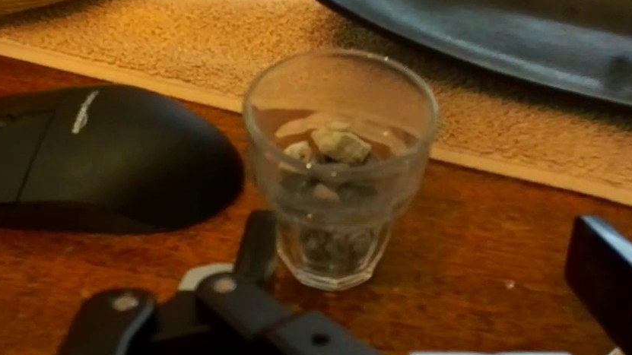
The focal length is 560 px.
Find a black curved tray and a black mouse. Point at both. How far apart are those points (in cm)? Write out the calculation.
Black curved tray: pixel (509, 34), depth ~ 26.6 cm
Black mouse: pixel (83, 163), depth ~ 17.8 cm
Gap across the image ~ 17.8 cm
Depth gap = 26.6 - 17.8 = 8.8 cm
Total distance = sqrt(gap across the image**2 + depth gap**2) = sqrt(17.8**2 + 8.8**2) = 19.9 cm
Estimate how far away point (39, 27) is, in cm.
27.2
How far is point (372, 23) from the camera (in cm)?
23.3
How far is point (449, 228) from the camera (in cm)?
19.9
